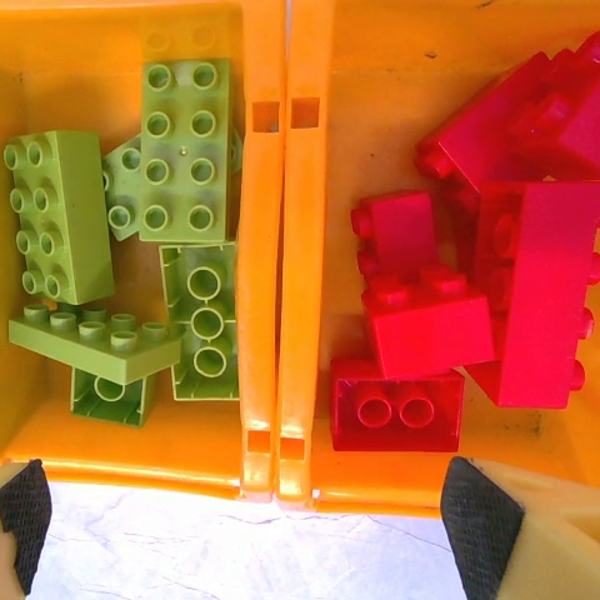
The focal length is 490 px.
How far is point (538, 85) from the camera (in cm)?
14.4
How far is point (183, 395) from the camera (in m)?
0.198
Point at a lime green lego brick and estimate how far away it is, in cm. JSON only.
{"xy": [58, 203], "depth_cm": 17.7}
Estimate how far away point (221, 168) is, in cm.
16.9
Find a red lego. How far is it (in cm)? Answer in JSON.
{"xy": [383, 415], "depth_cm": 18.9}
